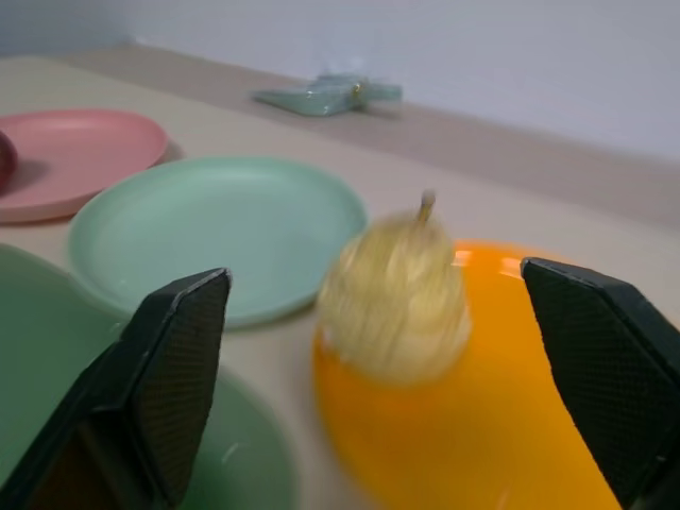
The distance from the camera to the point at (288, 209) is thirteen inches.
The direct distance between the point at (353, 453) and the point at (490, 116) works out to twenty inches.
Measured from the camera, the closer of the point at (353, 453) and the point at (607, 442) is the point at (607, 442).
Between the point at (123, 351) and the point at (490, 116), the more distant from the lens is the point at (490, 116).
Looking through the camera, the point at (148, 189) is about thirteen inches away.
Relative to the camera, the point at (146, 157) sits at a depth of fifteen inches.
